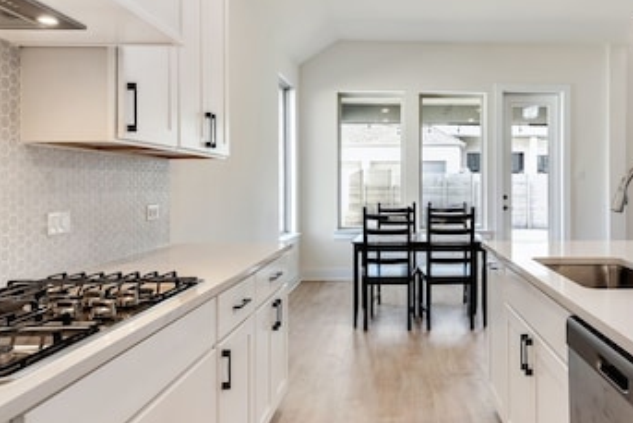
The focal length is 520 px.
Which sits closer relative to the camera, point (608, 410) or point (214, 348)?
point (608, 410)

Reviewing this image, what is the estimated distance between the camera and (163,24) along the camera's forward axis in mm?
1590

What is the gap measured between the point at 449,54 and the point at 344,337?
12.3 ft

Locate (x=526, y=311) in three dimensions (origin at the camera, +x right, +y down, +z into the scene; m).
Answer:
(0.79, 0.38, 1.86)

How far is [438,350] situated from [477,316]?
2.75ft

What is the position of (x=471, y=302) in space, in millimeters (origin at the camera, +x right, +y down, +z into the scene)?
(1333, 770, 4301)

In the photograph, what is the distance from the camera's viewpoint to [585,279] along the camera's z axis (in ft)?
6.94

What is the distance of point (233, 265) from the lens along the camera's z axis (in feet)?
7.19

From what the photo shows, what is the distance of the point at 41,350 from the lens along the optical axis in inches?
42.8

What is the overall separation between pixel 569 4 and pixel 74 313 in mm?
4856

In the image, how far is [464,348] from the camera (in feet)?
12.1

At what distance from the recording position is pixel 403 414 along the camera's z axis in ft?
8.99

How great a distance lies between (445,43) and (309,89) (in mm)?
1745

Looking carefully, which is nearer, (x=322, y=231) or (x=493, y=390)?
(x=493, y=390)

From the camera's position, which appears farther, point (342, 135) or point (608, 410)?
point (342, 135)

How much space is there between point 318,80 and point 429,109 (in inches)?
55.0

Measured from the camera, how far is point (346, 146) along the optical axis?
21.4ft

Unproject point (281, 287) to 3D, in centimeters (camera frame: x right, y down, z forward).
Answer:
(-15, 37, 271)

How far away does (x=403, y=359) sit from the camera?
355 cm

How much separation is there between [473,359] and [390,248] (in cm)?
131

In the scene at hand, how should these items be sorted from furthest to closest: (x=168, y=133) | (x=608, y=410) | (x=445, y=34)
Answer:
(x=445, y=34) > (x=168, y=133) > (x=608, y=410)

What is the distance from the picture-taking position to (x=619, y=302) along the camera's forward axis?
1.28 meters

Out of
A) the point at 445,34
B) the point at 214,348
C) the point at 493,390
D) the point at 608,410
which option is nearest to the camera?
the point at 608,410
